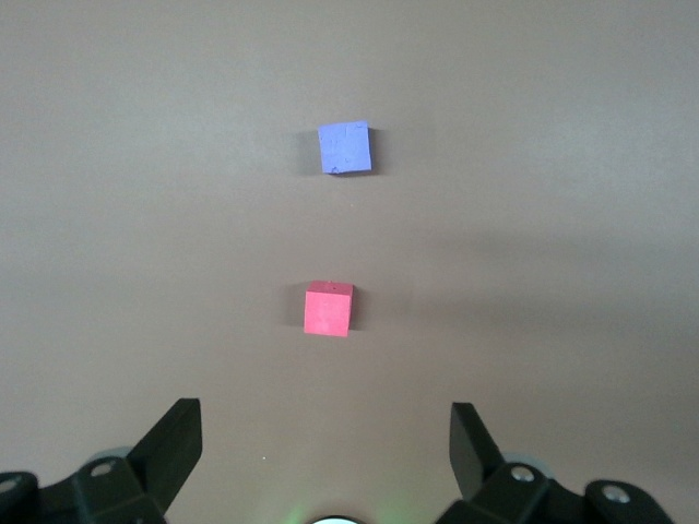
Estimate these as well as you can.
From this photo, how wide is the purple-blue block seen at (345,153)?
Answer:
about 5.8 centimetres
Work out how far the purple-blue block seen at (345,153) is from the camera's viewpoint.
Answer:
about 52.7 centimetres
